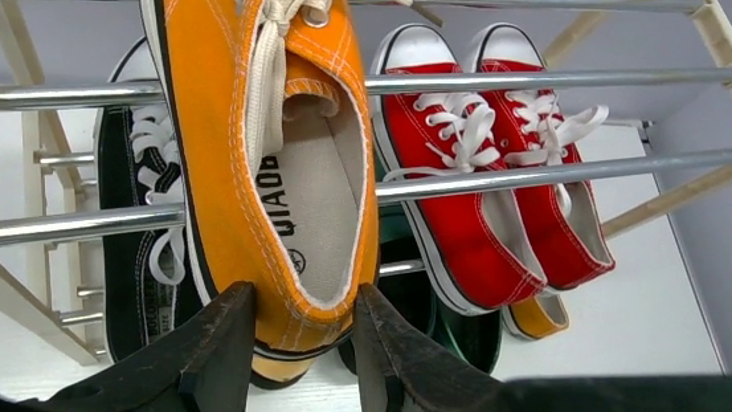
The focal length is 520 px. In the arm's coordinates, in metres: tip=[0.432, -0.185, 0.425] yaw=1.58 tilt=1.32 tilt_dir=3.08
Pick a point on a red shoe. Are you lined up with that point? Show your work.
Red shoe: pixel (483, 266)
Going straight down, the gripper lands at: (303, 290)
Gap right in the image ≈ 0.171 m
Gap up in the image ≈ 0.083 m
Image right, in the arm's axes = (cos(yaw), sin(yaw)) = (cos(1.58), sin(1.58)) = (-0.009, 1.000)
Image up, in the arm's axes = (-sin(yaw), cos(yaw)) = (-1.000, -0.009)
Move = gap right * image right + gap up * image up = 0.171 * (-0.009, 1.000) + 0.083 * (-1.000, -0.009) = (-0.085, 0.170) m
Goal = tip + move = (0.432, -0.185) + (-0.085, 0.170) = (0.347, -0.015) m
Distance to move = sqrt((-0.085)^2 + 0.170^2) = 0.190 m
Lined up (within 0.02 m)? 0.190 >= 0.02, so no
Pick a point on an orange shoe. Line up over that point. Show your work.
Orange shoe: pixel (254, 41)
Going straight down, the gripper lands at: (303, 290)
Gap right in the image ≈ -0.021 m
Gap up in the image ≈ 0.064 m
Image right, in the arm's axes = (cos(yaw), sin(yaw)) = (cos(1.58), sin(1.58)) = (-0.009, 1.000)
Image up, in the arm's axes = (-sin(yaw), cos(yaw)) = (-1.000, -0.009)
Move = gap right * image right + gap up * image up = -0.021 * (-0.009, 1.000) + 0.064 * (-1.000, -0.009) = (-0.064, -0.022) m
Goal = tip + move = (0.432, -0.185) + (-0.064, -0.022) = (0.368, -0.207) m
Distance to move = sqrt((-0.064)^2 + (-0.022)^2) = 0.068 m
Already lined up (within 0.02 m)? 0.068 >= 0.02, so no
